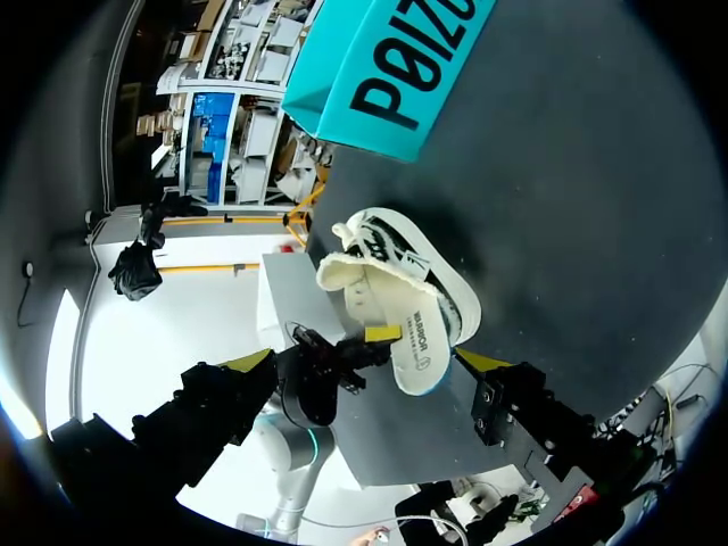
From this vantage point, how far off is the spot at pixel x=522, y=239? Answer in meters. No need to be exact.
around 0.20 m

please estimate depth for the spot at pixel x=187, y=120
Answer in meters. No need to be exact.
around 1.30 m

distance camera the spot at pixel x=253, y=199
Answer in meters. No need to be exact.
around 2.11 m

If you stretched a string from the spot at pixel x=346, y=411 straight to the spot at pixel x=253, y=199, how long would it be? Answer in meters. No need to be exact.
around 2.17 m

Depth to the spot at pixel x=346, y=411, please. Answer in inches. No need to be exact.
around 22 in

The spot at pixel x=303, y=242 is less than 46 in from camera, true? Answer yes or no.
no

